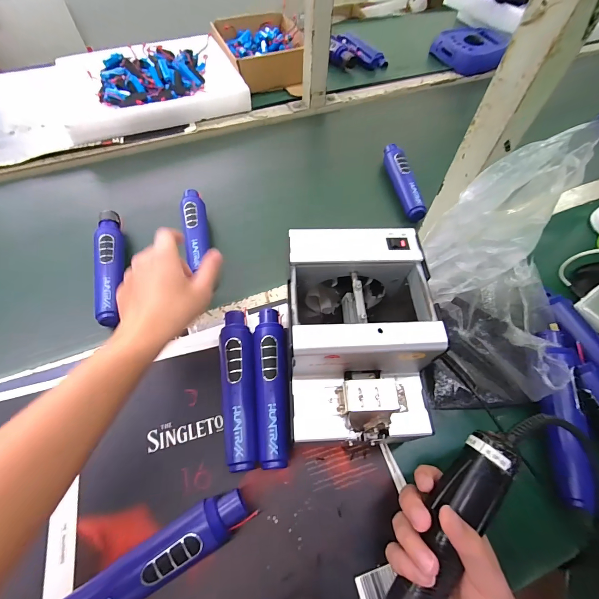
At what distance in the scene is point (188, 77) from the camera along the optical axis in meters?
0.66

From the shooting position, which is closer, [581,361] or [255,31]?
[581,361]

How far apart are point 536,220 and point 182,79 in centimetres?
72.0

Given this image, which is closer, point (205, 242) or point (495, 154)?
point (495, 154)

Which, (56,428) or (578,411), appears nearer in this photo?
(56,428)

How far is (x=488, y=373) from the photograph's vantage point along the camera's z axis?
1.145 ft

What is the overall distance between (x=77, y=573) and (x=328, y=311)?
0.34m

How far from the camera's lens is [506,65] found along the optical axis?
280 mm

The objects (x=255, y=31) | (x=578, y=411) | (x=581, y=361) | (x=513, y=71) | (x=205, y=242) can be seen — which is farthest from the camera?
(x=255, y=31)

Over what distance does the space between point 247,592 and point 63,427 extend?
8.44 inches

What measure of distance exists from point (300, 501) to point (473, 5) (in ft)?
4.06

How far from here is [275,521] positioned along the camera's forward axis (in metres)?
0.30

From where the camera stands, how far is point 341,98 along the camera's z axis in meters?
0.68

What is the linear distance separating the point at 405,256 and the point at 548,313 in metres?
0.24

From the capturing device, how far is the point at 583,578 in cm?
87.8

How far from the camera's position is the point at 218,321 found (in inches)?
16.13

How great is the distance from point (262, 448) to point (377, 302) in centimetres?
20.0

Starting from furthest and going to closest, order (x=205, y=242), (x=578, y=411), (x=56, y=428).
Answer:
(x=205, y=242) > (x=578, y=411) > (x=56, y=428)

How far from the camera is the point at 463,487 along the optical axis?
0.806 feet

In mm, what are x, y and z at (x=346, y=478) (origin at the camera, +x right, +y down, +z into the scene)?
(48, 184, 315)

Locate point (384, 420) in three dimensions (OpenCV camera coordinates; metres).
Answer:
(0.074, 0.105, 0.266)

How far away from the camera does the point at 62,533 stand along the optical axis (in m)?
0.29

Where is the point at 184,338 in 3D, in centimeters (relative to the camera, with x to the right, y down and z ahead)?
(-14.7, 5.0, 39.2)
